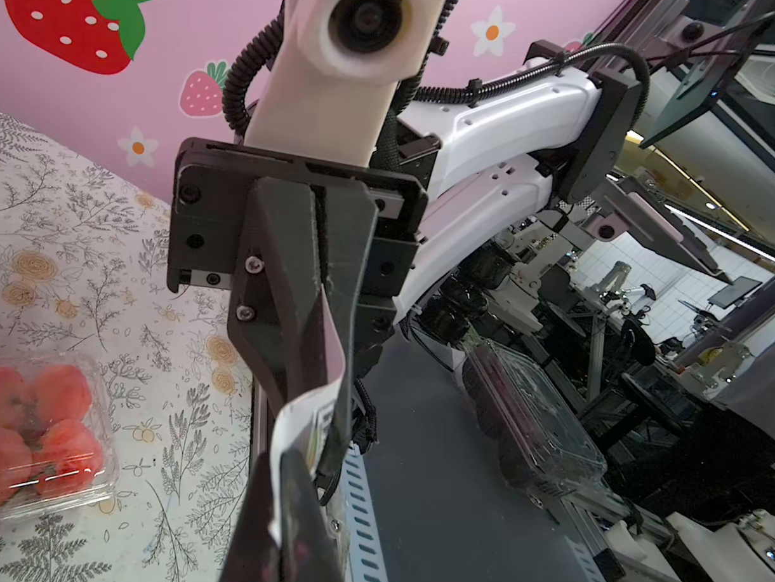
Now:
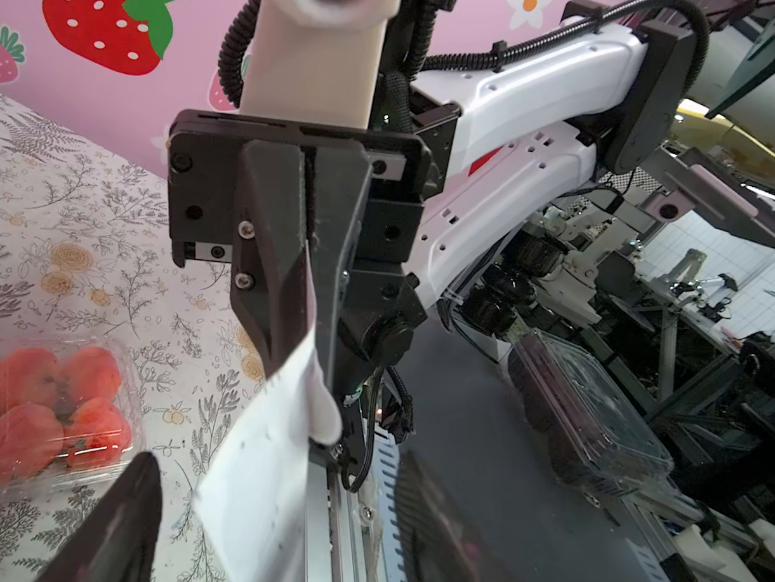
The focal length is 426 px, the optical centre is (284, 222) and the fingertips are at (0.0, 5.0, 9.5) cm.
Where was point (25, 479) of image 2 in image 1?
out of view
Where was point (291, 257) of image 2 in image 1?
[308, 302]
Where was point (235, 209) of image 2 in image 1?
[242, 243]
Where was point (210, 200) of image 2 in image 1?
[212, 230]
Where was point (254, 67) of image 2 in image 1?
[267, 105]
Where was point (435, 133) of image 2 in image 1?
[417, 164]
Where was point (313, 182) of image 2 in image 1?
[324, 223]
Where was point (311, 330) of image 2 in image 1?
[335, 383]
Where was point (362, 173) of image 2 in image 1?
[369, 216]
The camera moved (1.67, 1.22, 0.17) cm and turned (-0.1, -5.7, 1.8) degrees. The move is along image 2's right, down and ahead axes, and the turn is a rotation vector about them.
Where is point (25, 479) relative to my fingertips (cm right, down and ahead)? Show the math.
In image 1: out of view, so can't triangulate
Estimated depth ≈ 23.5 cm
Right of the camera ≈ -14.3 cm
Down from the camera ≈ 13.2 cm
From the fingertips = (right, down, depth) - fingertips = (-14.3, 13.2, 23.5) - (0.0, 5.0, 9.5) = (-14.3, 8.2, 14.0) cm
Between the fingers? no
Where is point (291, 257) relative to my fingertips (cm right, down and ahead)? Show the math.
In image 1: (308, 302)
Lens distortion: small
Without the rotation = (308, 302) rotated by (0.1, 5.7, -1.8) degrees = (353, 301)
Disparity in x = 353 - 291 = 62 px
Pixels from centre = 353 - 284 = 69 px
Depth = (focal length × move right - pixels from centre × move ahead) / disparity = (426 × 1.67 - 69 × 0.17) / 62 = (711.42 - 11.73) / 62 = 699.69 / 62 = 11.3 cm
Right of the camera = (x - centre x) × depth / focal length = (291 - 284) × 11.3 / 426 = 0.2 cm
Down from the camera = (y - centre y) × depth / focal length = (257 - 222) × 11.3 / 426 = 0.9 cm
From the fingertips = (right, down, depth) - fingertips = (0.2, 0.9, 11.3) - (0.0, 5.0, 9.5) = (0.2, -4.1, 1.8) cm
Between the fingers? no
